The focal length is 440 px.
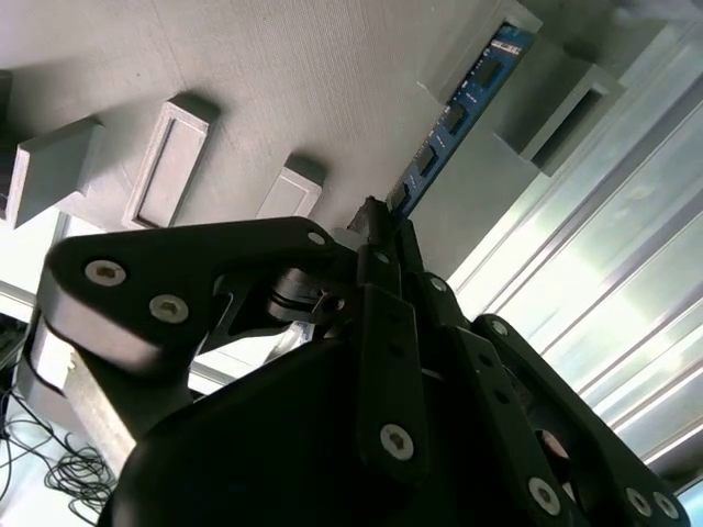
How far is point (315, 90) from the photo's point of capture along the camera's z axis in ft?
0.527

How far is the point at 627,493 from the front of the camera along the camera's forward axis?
8.0 cm

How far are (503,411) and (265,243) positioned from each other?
0.063 metres

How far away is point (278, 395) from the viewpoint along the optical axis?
7.1 cm

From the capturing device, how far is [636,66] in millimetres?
159

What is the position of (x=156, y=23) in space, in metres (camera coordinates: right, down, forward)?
(-0.067, -0.082, 0.150)

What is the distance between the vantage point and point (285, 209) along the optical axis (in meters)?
0.175

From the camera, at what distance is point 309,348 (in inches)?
3.35

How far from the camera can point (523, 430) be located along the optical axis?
3.09 inches

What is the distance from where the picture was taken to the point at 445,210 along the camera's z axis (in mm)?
184

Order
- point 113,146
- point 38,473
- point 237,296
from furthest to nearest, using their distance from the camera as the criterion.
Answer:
point 38,473 > point 113,146 > point 237,296

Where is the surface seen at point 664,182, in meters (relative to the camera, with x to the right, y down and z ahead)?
(0.132, -0.033, 0.182)

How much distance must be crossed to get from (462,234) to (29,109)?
0.598 ft

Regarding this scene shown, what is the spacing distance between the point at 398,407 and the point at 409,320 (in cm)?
2.9

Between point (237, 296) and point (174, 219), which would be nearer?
point (237, 296)

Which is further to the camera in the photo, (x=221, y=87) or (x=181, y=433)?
(x=221, y=87)

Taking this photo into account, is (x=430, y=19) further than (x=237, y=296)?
Yes

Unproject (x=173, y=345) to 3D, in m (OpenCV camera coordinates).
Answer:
(-0.028, 0.013, 0.069)

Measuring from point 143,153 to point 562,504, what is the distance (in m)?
0.178

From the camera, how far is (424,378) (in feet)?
0.306

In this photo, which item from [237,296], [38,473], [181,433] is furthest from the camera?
[38,473]

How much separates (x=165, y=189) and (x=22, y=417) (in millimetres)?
1646

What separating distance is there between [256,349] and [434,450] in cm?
17.6
